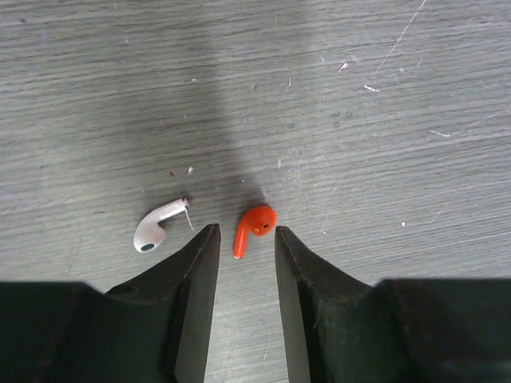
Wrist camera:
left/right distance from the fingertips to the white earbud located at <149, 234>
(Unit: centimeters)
left: 4.6 centimeters
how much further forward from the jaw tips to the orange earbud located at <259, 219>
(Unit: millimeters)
11 millimeters
